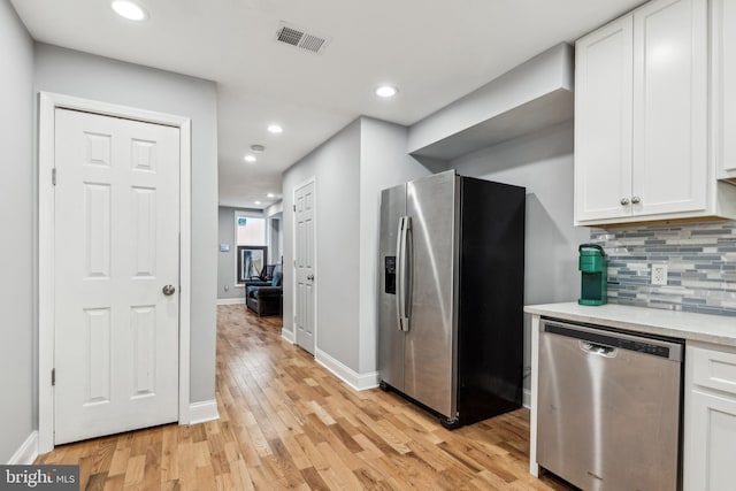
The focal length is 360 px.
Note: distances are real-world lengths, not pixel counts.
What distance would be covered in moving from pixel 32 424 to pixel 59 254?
1.02 meters

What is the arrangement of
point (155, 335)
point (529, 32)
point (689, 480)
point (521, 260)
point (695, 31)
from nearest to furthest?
point (689, 480), point (695, 31), point (529, 32), point (155, 335), point (521, 260)

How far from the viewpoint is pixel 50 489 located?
1.79m

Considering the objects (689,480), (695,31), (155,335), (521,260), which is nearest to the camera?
(689,480)

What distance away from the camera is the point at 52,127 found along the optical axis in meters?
2.20

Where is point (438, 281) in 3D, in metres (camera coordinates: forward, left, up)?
(2.63, -0.52, -0.26)

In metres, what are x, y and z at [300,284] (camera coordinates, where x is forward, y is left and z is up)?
(4.75, 0.90, -0.52)

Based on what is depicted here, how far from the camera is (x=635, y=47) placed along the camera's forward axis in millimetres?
1878

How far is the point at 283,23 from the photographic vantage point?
80.0 inches

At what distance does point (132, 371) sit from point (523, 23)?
3.26 meters

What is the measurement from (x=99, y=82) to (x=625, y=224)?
3471 mm

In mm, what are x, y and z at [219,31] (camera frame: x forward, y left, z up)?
(2094, 877, 1259)

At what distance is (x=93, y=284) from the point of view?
231 cm

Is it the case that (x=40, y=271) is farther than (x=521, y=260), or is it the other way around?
(x=521, y=260)

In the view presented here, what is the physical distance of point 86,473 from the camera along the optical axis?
1953 mm

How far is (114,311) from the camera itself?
236 centimetres

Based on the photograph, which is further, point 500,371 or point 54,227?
point 500,371

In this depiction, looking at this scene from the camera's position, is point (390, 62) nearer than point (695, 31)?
No

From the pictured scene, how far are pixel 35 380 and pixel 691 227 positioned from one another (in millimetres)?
3921

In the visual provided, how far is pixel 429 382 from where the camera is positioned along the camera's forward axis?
2.69 meters

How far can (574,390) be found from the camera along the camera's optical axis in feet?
5.89

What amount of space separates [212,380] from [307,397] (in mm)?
845

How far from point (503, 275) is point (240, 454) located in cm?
221
